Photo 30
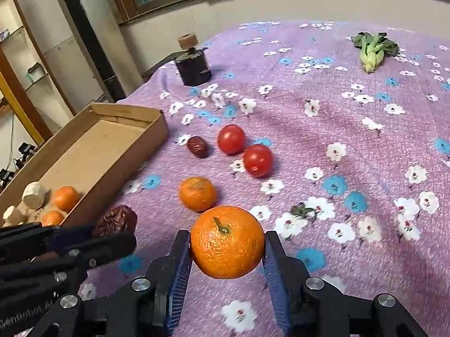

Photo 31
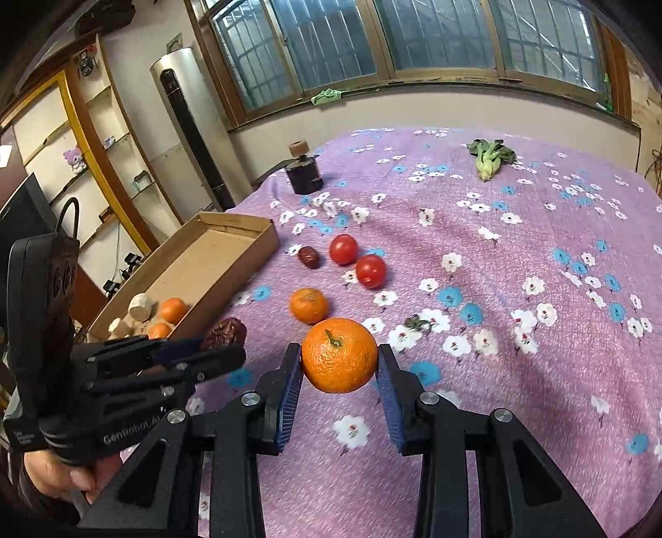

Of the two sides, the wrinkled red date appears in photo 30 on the left.
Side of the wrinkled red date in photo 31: left.
